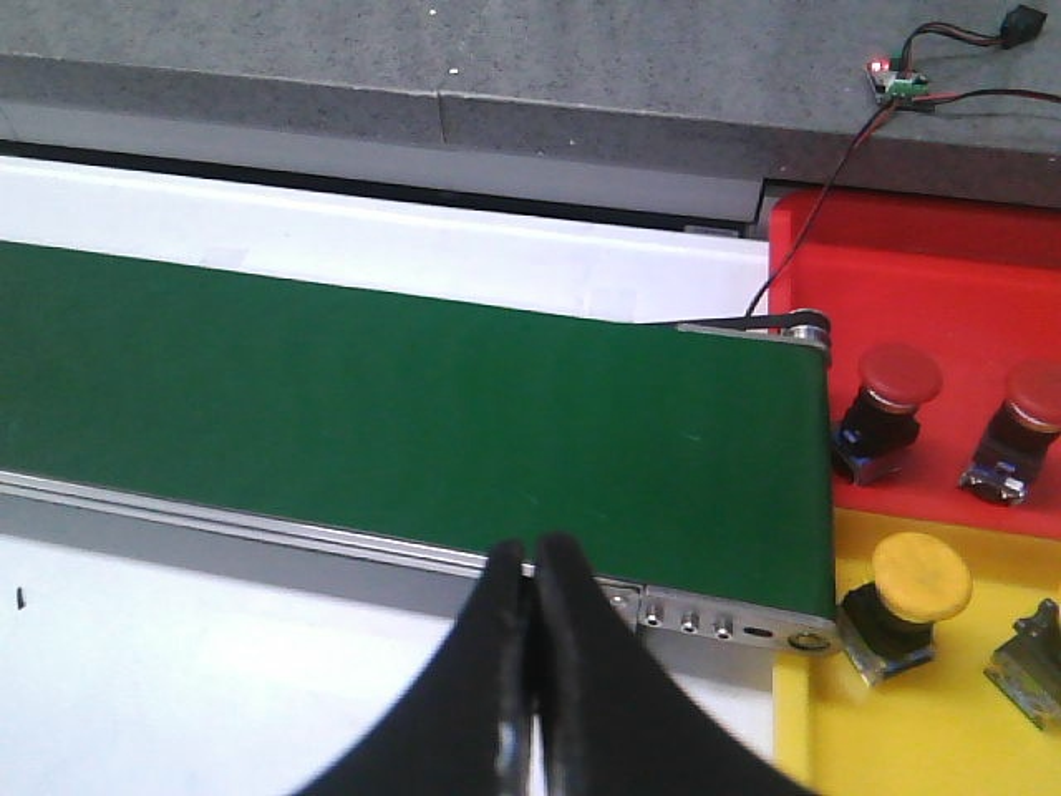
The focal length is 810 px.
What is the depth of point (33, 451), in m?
0.390
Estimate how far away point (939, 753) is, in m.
0.355
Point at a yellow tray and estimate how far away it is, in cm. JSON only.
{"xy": [934, 730], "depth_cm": 36.1}
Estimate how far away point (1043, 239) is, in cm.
53.4
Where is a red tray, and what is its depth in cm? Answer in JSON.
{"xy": [955, 281], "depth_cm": 54.6}
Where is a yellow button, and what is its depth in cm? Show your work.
Location: (922, 579)
Edge pixels: (876, 582), (966, 570)
Size in the image = √((966 - 876)² + (582 - 570)²) = 91 px
Physical size ≈ 3.6 cm
Depth = focal length · physical size / size in the image = 810 · 3.6 / 91 = 32.0 cm
